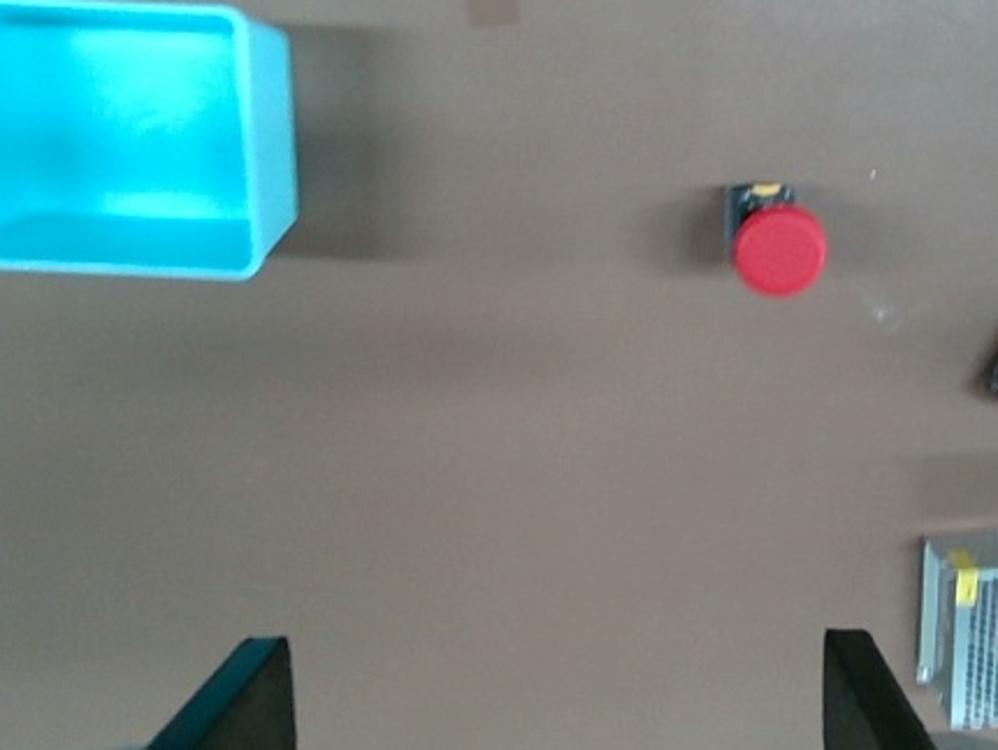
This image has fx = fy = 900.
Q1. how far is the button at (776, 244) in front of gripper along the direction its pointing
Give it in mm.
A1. approx. 209 mm

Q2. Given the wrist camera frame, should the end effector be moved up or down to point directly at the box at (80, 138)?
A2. up

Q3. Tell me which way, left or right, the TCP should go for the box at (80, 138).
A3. left

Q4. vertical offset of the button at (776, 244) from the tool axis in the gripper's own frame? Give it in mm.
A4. up: 72 mm

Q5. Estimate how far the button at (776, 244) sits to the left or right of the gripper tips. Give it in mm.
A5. right: 74 mm

